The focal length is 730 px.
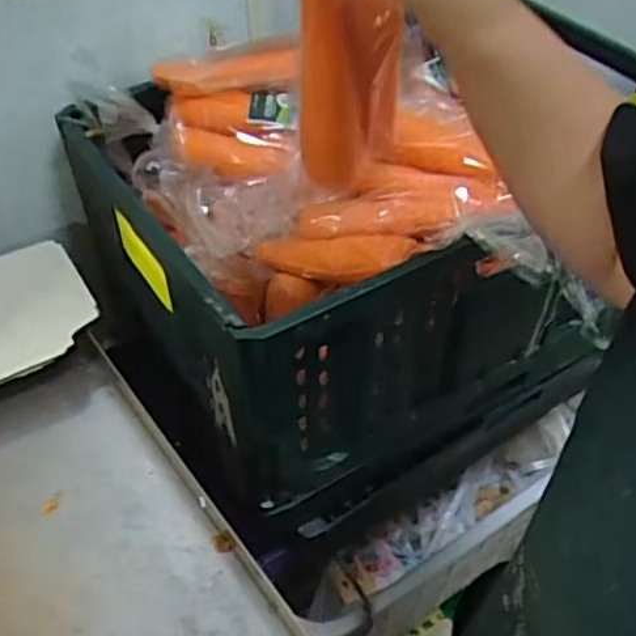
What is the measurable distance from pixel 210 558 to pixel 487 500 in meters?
0.703

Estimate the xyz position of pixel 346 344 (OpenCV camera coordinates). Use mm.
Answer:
(23, 22, 601)

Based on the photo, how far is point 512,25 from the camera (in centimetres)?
39.9

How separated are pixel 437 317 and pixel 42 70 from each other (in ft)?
1.422

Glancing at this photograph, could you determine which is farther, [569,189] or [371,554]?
[371,554]

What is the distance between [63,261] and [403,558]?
0.714 meters

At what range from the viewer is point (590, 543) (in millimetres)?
278

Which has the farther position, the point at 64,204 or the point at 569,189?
the point at 64,204

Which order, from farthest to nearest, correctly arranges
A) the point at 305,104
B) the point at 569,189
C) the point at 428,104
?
the point at 428,104
the point at 305,104
the point at 569,189

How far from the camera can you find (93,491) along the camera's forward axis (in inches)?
23.89

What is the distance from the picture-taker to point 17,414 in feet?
2.192

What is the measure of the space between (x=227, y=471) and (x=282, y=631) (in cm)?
22.1

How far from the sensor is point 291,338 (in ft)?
1.794

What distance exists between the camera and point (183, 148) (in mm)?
691

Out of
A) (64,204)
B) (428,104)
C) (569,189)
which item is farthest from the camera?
(64,204)

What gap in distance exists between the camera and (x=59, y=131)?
2.434 feet

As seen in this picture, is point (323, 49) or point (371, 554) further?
point (371, 554)

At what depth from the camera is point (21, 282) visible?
0.711m

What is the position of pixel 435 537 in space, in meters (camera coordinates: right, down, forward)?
(0.187, 0.349, 1.156)

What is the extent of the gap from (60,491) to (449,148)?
1.452ft

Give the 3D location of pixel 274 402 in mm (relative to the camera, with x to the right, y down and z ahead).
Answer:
(-36, 69, 602)

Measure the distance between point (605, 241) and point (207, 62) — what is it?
1.467 ft

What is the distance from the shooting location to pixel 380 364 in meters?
0.643
